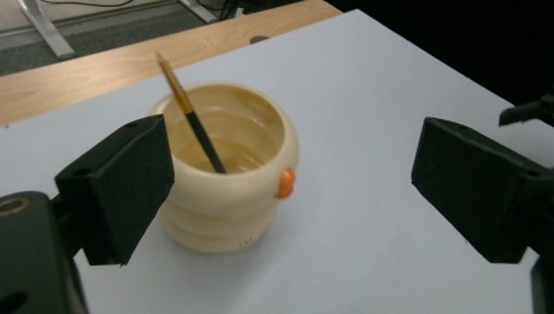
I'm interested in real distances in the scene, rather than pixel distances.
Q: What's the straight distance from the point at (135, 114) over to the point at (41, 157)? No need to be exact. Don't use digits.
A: nine centimetres
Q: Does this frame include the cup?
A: yes
